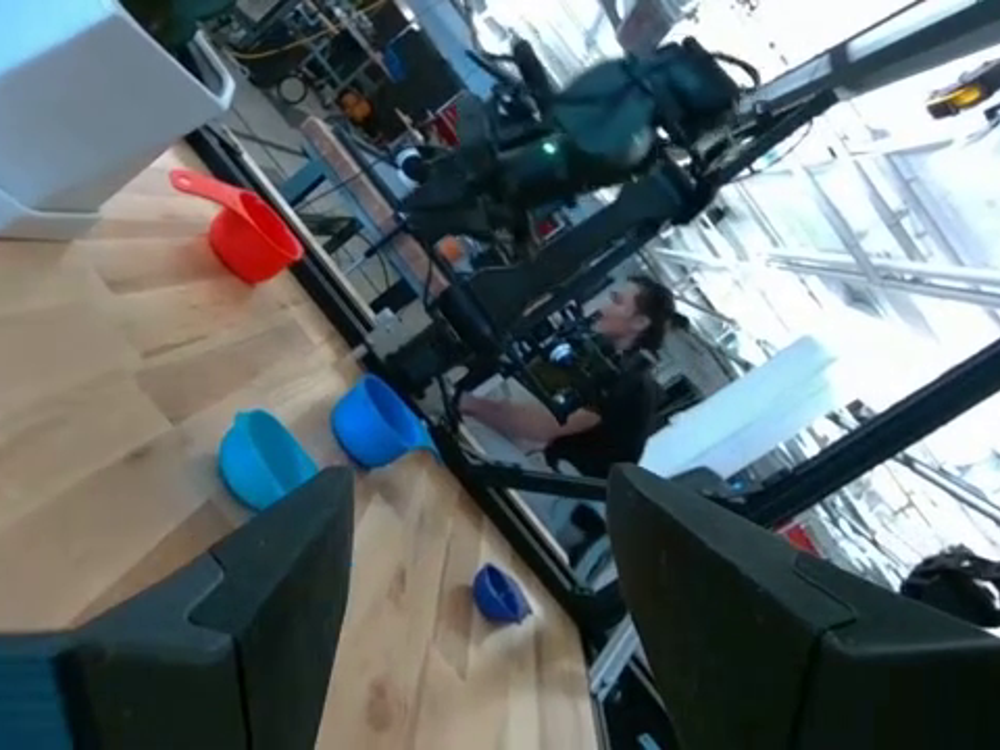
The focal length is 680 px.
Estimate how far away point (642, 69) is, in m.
0.47
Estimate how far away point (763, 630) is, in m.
0.07
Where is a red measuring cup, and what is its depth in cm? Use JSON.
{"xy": [253, 242], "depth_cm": 60.0}
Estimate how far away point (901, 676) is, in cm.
5.0
